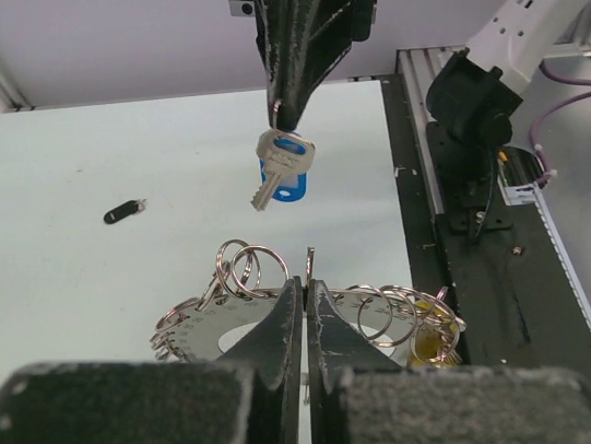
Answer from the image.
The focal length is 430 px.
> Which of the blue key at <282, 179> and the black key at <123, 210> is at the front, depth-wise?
The blue key
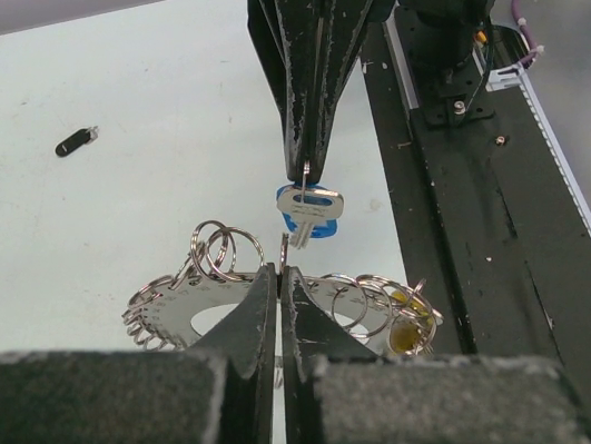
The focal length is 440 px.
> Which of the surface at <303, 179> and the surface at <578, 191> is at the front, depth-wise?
The surface at <303, 179>
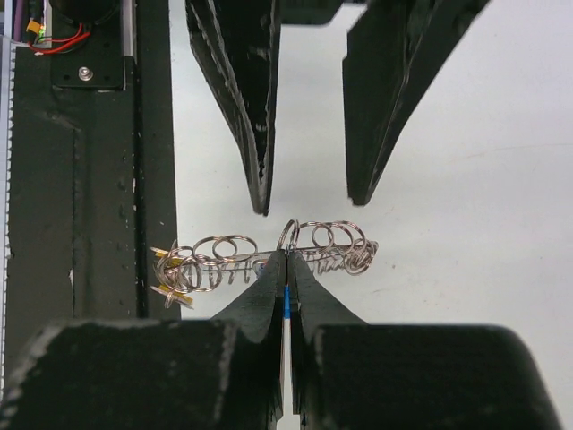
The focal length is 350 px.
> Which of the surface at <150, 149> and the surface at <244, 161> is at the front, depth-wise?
The surface at <244, 161>
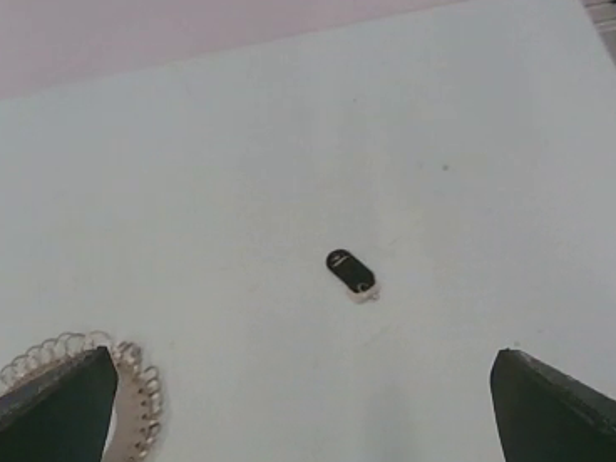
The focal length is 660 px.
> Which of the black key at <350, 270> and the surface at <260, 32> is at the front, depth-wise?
The black key at <350, 270>
